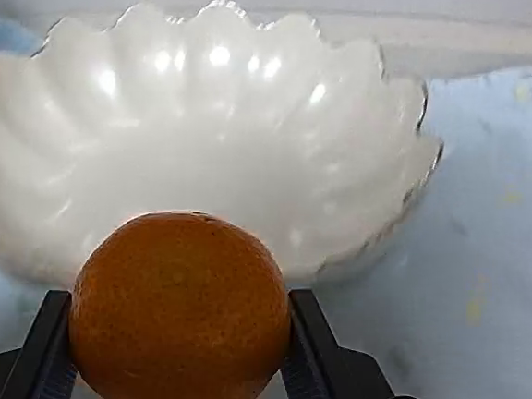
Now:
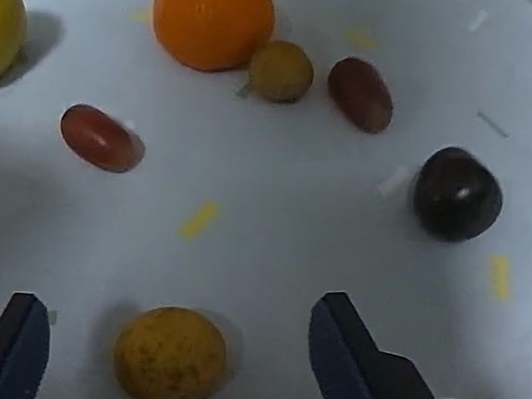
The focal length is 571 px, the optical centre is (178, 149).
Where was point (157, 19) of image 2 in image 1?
out of view
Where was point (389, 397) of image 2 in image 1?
on the gripper
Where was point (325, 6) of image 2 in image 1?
out of view
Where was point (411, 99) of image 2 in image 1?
out of view
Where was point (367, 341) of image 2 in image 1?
on the gripper
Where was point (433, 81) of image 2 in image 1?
out of view
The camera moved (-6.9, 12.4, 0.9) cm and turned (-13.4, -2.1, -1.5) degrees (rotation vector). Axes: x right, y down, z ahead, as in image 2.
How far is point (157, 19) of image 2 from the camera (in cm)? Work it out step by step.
Same point in image 1: out of view, so can't triangulate
Estimated depth: about 21.4 cm
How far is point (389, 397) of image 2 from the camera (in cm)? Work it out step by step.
Same point in image 1: it moves with the camera, so can't triangulate
Estimated depth: about 7.9 cm
